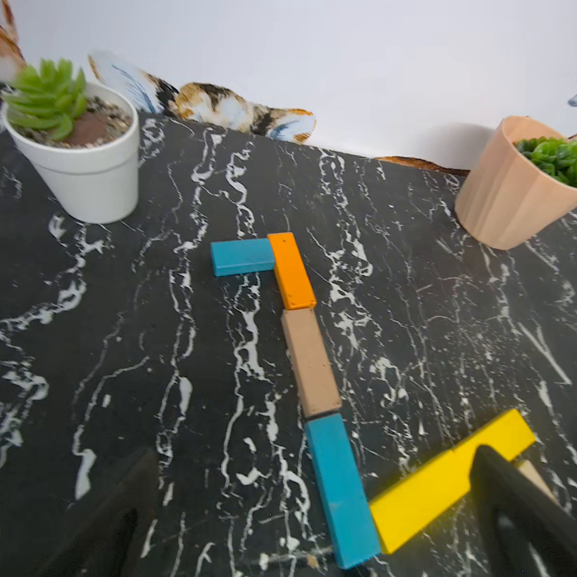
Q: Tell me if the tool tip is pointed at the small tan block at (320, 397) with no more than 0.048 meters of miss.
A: No
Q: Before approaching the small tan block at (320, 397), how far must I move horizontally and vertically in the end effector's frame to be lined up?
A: Right by 0.004 meters, then down by 0.114 meters
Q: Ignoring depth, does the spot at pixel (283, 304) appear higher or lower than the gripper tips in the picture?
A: Higher
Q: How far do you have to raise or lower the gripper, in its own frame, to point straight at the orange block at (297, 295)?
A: Down by 0.067 meters
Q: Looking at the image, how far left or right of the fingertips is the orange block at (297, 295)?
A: Left by 0.017 meters
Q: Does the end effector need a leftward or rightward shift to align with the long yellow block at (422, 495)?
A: Right
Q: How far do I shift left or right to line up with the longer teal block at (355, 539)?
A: Right by 0.028 meters
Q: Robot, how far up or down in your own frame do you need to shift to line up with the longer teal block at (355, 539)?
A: Down by 0.160 meters
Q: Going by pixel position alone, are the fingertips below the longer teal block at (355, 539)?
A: No
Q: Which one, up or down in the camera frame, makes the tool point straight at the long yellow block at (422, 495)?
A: Down
